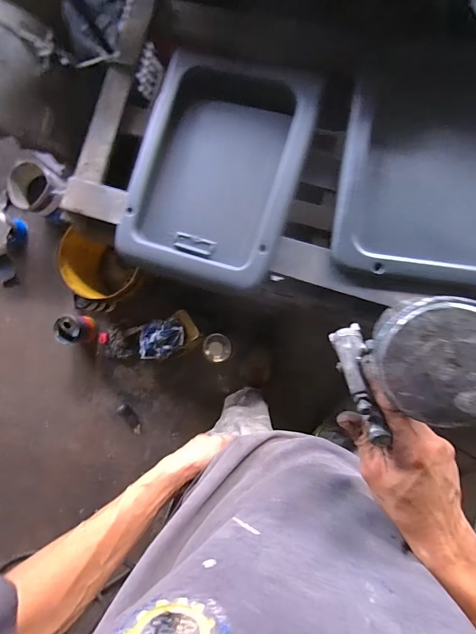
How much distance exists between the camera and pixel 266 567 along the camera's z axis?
22.4cm

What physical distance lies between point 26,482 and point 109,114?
4.150 feet

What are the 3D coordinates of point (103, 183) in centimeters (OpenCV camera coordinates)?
(-26.9, -26.8, 69.7)

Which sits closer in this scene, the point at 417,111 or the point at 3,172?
the point at 417,111

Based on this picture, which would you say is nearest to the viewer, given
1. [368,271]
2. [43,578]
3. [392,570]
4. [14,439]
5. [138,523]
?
[392,570]

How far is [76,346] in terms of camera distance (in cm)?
129.0

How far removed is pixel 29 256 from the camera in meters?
1.436

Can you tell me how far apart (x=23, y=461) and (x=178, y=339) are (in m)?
0.789

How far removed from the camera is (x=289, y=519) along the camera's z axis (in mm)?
275

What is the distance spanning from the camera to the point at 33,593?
0.304 meters

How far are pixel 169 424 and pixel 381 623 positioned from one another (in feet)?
3.791

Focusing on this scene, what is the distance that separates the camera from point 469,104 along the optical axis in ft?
1.989

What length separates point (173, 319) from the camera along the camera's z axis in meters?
1.076

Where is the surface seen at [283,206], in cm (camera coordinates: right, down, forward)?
(7.9, -19.0, 59.7)

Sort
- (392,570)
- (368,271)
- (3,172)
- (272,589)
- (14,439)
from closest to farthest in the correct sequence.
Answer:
1. (272,589)
2. (392,570)
3. (368,271)
4. (14,439)
5. (3,172)

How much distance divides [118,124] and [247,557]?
759 millimetres

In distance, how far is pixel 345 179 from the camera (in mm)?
597

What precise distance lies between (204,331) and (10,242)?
0.849 meters

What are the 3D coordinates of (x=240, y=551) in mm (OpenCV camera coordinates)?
(2, 159, 237)

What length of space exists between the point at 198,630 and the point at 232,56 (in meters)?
0.765

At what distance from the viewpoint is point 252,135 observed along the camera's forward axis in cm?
64.8

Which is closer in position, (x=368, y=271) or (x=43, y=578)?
(x=43, y=578)

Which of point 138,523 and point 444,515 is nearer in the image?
point 444,515
